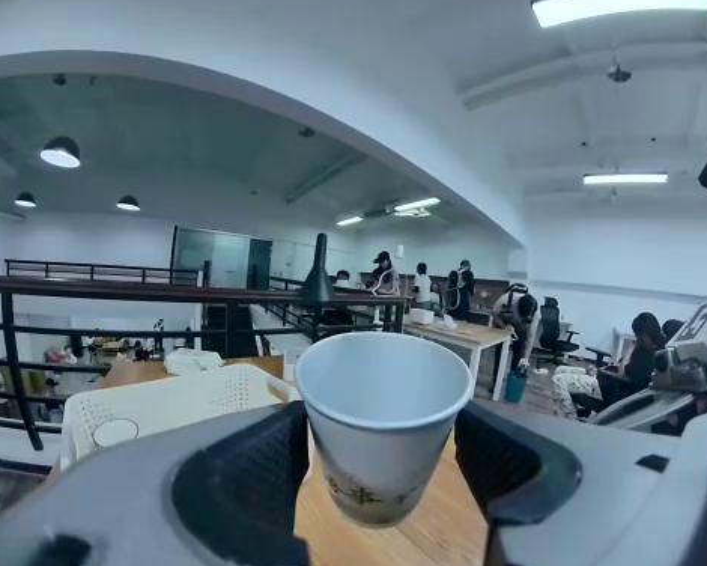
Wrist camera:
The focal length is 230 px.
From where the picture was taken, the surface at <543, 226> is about 11.1 feet away.
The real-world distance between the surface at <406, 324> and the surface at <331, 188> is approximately 14.7 feet.
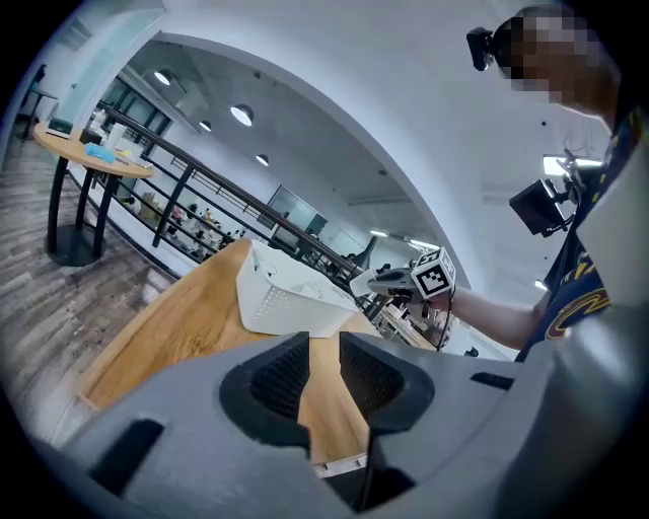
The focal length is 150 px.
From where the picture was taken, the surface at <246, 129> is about 13.6 feet away.
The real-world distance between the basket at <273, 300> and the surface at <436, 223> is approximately 7.5 feet.
